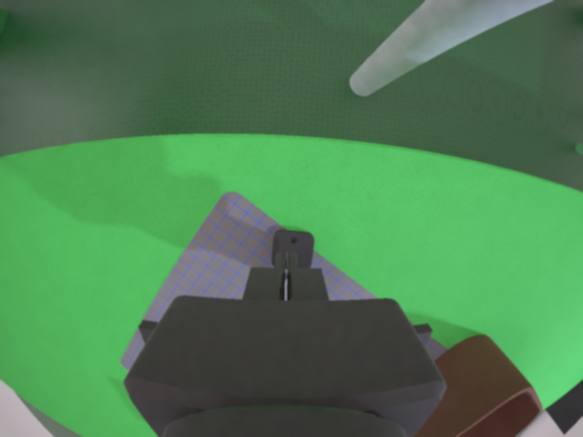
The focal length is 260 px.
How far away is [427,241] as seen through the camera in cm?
16.0

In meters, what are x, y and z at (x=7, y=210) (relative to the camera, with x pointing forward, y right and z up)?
(0.147, -0.295, 0.008)

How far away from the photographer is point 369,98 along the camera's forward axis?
78.0 cm

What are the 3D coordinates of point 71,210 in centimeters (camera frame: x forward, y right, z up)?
(14.9, -17.4, 0.6)

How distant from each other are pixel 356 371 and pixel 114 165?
178 millimetres

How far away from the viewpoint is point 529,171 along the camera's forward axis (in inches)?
33.26

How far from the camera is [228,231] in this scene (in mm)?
155

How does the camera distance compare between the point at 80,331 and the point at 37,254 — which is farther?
the point at 80,331

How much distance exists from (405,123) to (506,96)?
57.9cm

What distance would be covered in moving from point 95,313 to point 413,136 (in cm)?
96.7

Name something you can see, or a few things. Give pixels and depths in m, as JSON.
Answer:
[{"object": "key", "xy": [298, 246], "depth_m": 0.154}, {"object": "bin", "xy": [481, 393], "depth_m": 0.131}]

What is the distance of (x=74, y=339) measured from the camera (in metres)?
0.187

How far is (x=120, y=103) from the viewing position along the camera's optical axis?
2.478 ft

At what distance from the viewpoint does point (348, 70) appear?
0.752m

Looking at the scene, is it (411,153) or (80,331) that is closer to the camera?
(411,153)

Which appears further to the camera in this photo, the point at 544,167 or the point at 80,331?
the point at 544,167

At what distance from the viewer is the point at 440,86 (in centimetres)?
75.9

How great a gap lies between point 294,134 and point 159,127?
48.3cm
